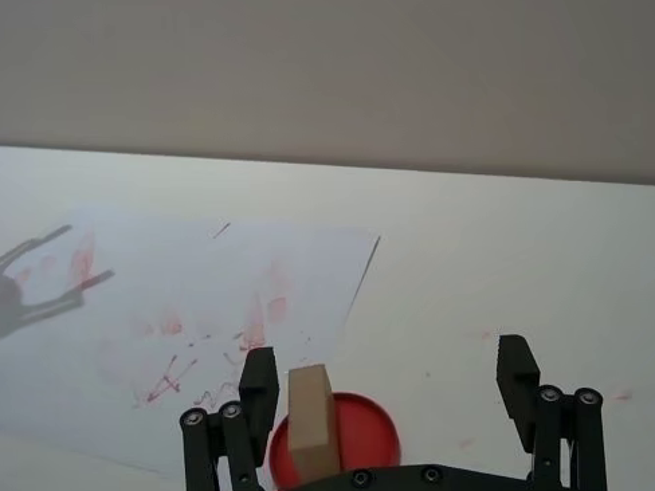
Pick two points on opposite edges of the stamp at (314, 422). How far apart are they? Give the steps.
True size ≈ 2.0 cm
Edge pixels: (289, 425), (333, 420)
Size in pixels = sqrt((333 - 289)^2 + (425 - 420)^2) = 44 px
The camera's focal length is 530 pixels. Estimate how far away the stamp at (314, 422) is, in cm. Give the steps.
Depth = focal length * true size / size in pixels = 530 * 2.0 / 44 = 24.1 cm
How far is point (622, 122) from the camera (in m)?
0.417
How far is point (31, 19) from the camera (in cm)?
50.4
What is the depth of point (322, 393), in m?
0.248
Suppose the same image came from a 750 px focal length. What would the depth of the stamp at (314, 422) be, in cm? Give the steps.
Depth = focal length * true size / size in pixels = 750 * 2.0 / 44 = 34.1 cm
